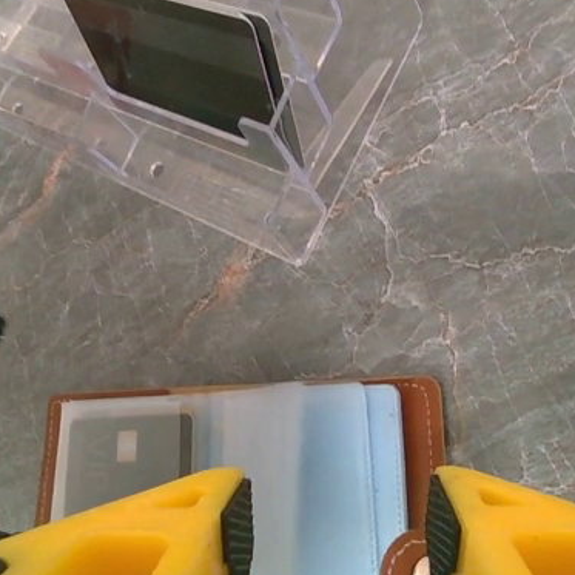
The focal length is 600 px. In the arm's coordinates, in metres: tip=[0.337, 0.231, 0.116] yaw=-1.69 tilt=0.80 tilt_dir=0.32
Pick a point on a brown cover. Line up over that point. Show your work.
Brown cover: at (418, 389)
Going straight down, the gripper lands at: (472, 459)
Gap right in the image ~ -0.015 m
Gap up in the image ~ 0.020 m
Image right, in the arm's axes = (cos(yaw), sin(yaw)) = (cos(-1.69), sin(-1.69)) = (-0.119, -0.993)
Image up, in the arm's axes = (-sin(yaw), cos(yaw)) = (0.993, -0.119)
Move = gap right * image right + gap up * image up = -0.015 * (-0.119, -0.993) + 0.020 * (0.993, -0.119) = (0.022, 0.013) m
Target = tip + move = (0.337, 0.231) + (0.022, 0.013) = (0.359, 0.244) m
Distance to move = sqrt(0.022**2 + 0.013**2) = 0.026 m
Lined up before moving (within 0.02 m)? 0.026 >= 0.02, so no
